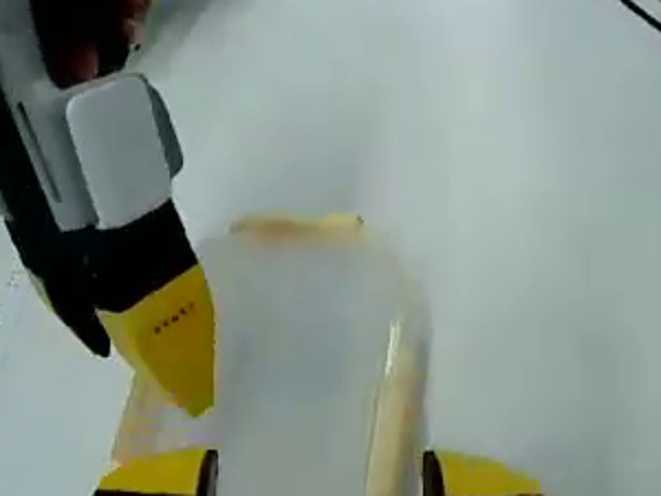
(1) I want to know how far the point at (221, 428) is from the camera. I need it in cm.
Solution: approximately 23.8 cm
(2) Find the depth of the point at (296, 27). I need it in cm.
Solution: approximately 43.1 cm
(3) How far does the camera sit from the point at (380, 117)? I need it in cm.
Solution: approximately 32.5 cm
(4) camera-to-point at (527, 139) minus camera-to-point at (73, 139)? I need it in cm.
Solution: approximately 19.3 cm
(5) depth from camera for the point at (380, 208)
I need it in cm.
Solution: approximately 28.4 cm
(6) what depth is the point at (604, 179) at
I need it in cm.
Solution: approximately 24.5 cm
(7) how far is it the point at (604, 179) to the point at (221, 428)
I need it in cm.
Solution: approximately 26.5 cm
